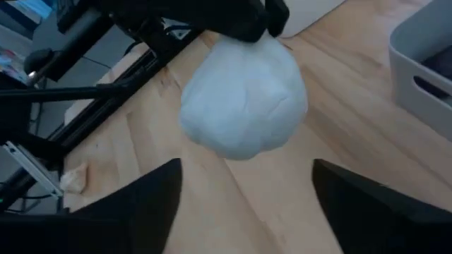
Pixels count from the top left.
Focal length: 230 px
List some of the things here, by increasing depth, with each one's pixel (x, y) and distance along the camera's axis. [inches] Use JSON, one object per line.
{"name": "white plastic object", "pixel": [245, 100], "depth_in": 3.5}
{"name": "gray plastic bin", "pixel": [428, 32], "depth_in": 8.8}
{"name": "beige crumpled piece", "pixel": [73, 180], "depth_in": 17.3}

